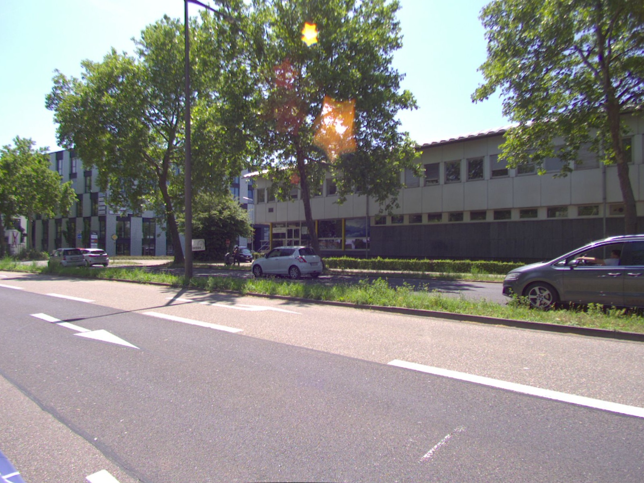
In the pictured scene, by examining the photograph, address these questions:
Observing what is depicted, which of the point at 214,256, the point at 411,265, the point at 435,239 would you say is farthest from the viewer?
the point at 214,256

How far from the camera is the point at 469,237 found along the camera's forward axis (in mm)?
27791

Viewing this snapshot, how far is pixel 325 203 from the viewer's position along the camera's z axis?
35.0 meters

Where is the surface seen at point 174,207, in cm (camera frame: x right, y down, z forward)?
(-1327, -302, 3534)

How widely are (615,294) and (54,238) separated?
7879cm

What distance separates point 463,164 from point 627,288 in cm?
2023

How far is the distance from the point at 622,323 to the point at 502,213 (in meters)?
22.7

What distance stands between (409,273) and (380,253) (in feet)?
38.6

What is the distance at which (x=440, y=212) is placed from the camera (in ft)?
93.9

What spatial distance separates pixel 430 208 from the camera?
29088 mm

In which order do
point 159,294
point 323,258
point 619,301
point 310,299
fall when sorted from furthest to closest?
point 323,258 > point 159,294 > point 310,299 > point 619,301

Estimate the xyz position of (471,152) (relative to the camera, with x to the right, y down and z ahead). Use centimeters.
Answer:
(989, -575, 2737)

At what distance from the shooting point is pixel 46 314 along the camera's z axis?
8.98 meters

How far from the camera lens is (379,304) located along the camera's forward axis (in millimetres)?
9613

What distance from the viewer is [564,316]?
7.62m

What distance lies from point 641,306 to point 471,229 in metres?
19.6

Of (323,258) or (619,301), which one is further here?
(323,258)

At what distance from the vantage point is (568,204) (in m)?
23.9

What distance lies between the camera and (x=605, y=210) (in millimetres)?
22941

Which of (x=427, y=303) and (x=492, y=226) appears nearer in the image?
(x=427, y=303)

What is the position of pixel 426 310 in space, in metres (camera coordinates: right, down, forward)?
(2.21, 1.43, 8.71)

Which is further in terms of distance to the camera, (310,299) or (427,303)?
(310,299)

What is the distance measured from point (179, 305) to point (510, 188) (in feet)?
73.6
